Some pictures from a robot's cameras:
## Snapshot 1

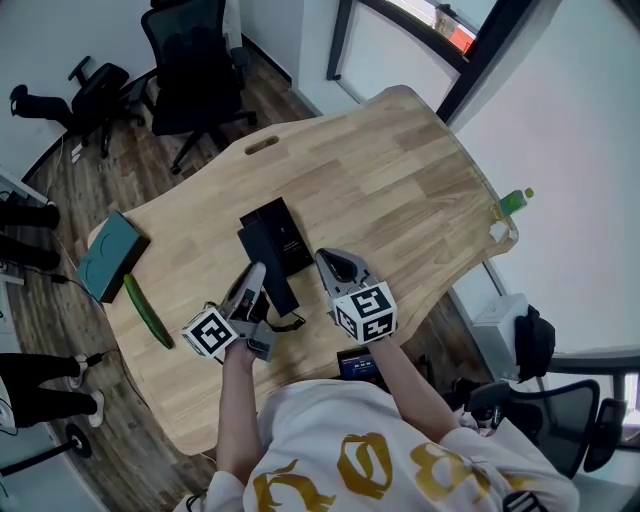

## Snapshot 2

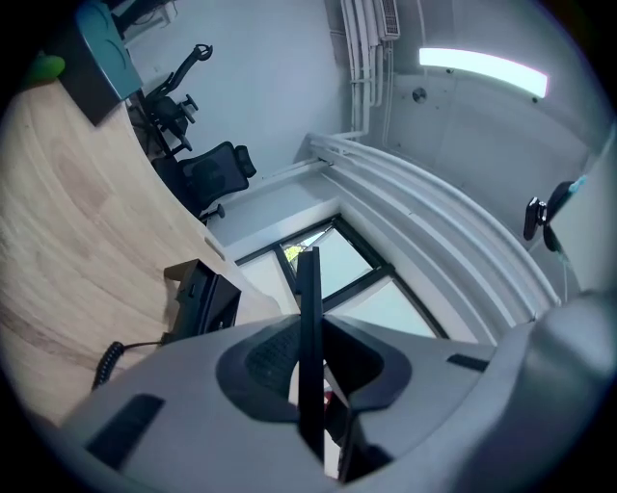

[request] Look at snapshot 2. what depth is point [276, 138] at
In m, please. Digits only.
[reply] 1.71
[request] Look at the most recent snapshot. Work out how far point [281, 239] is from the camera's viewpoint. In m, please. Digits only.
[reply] 1.60
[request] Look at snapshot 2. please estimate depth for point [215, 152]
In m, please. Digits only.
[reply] 1.04
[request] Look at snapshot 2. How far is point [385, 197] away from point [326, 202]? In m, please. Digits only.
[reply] 0.61
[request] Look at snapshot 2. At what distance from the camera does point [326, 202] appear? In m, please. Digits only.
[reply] 1.55
